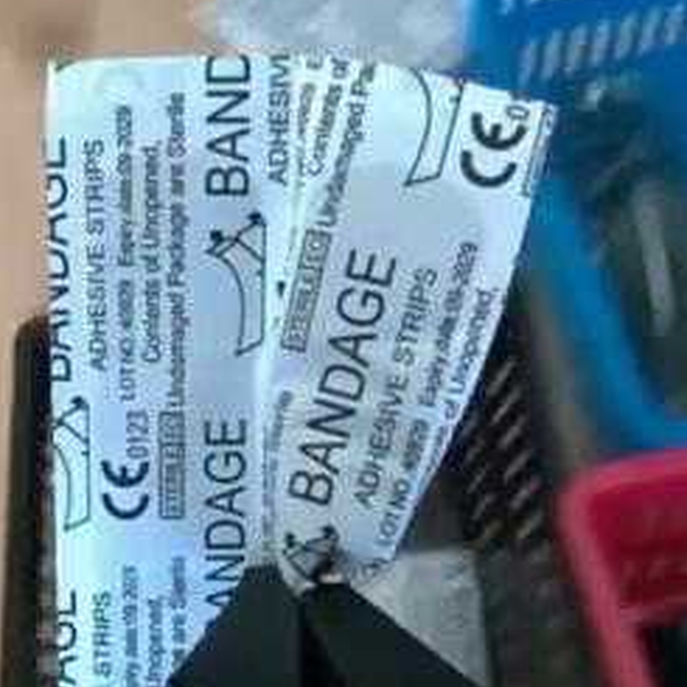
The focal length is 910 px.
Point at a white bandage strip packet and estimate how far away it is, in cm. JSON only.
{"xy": [293, 192], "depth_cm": 9.6}
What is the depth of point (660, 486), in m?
0.170
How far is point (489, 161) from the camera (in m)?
0.094
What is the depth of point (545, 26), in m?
0.254
